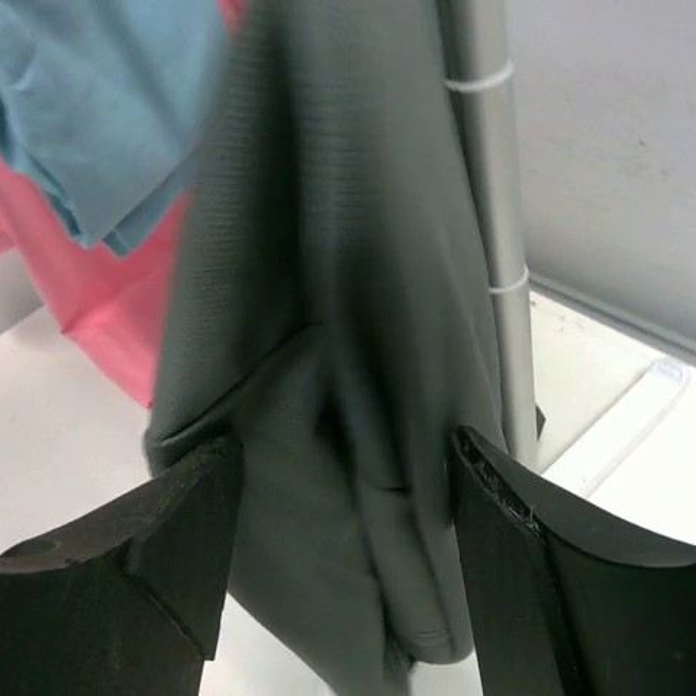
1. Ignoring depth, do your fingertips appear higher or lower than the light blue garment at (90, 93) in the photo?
Lower.
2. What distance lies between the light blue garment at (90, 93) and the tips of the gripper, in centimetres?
Around 40.7 centimetres.
